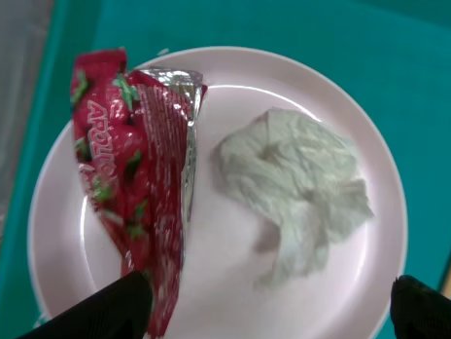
(1) How far are the tips of the gripper jaws from the plate at (323,313)?
Solution: 10 cm.
